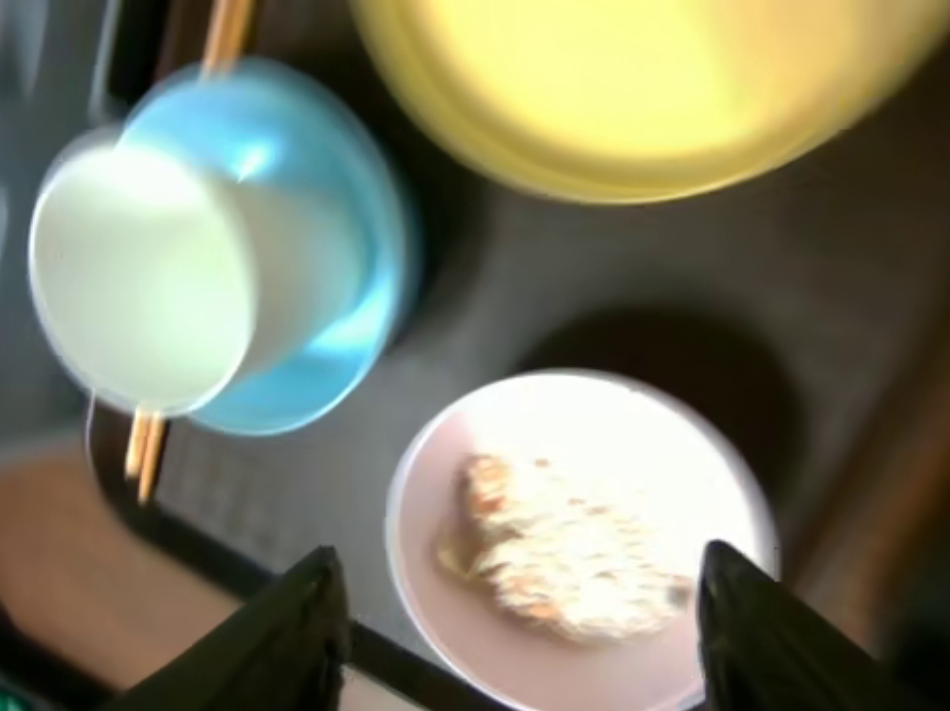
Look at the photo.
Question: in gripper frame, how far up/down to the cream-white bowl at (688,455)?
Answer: Down by 1.9 inches.

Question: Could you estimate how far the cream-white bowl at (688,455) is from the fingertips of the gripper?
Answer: 5.5 inches.

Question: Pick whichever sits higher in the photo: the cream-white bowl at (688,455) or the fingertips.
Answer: The cream-white bowl at (688,455).

